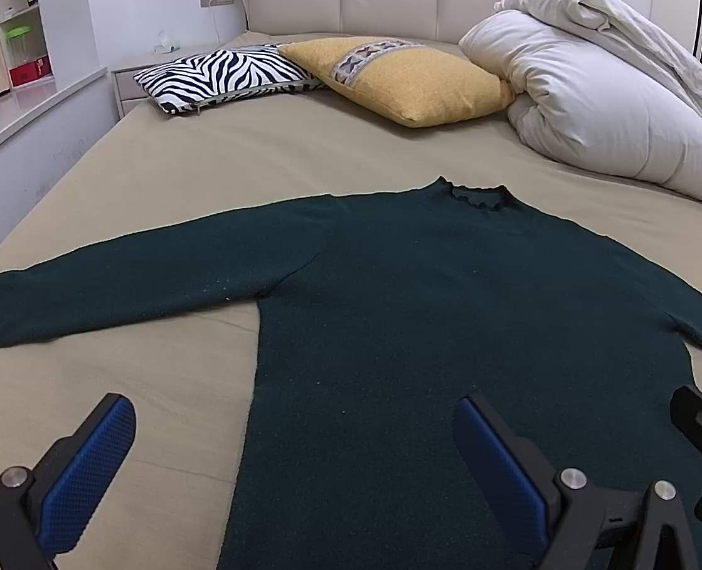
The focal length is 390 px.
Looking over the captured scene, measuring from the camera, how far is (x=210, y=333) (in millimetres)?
279

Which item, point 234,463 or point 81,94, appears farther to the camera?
point 81,94

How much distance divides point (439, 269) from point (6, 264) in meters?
0.472

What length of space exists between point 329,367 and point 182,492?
4.94 inches

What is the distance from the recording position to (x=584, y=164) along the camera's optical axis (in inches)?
22.45

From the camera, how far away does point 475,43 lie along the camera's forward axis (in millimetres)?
723

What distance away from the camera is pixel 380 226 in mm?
387

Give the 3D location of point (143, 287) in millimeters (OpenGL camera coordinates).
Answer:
(-175, -2, -293)

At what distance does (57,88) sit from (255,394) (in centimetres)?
170.6

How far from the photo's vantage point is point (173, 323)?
281mm

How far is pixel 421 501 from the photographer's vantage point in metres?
0.195

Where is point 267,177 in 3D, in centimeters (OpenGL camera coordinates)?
(-10.1, 13.3, -45.4)

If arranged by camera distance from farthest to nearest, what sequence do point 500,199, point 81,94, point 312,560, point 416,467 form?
point 81,94 → point 500,199 → point 416,467 → point 312,560

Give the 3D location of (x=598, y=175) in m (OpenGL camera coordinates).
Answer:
(0.467, 0.196, -0.585)

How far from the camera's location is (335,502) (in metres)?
0.190

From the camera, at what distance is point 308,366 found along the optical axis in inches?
9.89

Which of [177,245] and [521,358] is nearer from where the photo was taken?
[521,358]

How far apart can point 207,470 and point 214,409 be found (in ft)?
0.146

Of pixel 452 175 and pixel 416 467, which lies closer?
pixel 416 467

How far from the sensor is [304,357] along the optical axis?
0.847 feet

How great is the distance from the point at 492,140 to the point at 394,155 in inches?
9.22

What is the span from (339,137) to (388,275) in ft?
1.045

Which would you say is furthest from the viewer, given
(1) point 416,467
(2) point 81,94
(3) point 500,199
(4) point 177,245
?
(2) point 81,94
